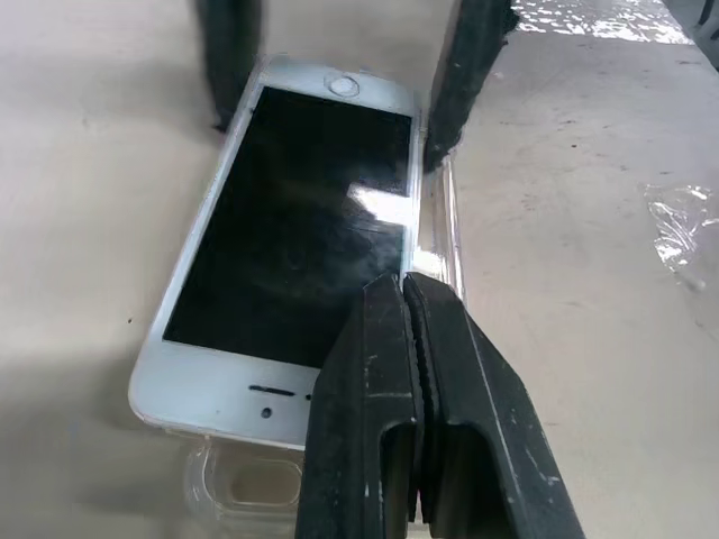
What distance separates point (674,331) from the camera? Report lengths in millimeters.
I'd estimate 125 mm.

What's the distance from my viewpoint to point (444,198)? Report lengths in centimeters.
14.4 cm, roughly.

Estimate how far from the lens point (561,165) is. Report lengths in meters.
About 0.158 m from the camera.

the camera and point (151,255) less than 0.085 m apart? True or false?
False.

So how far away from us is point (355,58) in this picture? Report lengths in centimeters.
The camera is 17.9 cm from point (355,58).

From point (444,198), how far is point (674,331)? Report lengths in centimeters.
Roughly 7.7 cm in a straight line.

